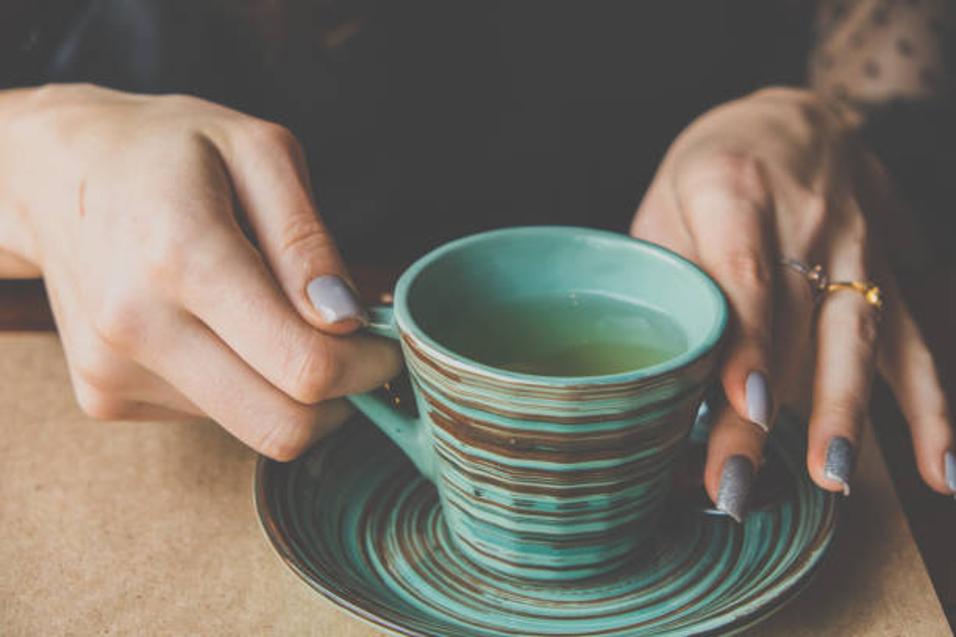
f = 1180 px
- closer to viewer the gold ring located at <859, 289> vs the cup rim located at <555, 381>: the cup rim
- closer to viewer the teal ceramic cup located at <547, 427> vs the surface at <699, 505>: the teal ceramic cup located at <547, 427>
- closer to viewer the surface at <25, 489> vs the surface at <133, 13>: the surface at <25, 489>
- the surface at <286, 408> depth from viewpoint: 316 mm
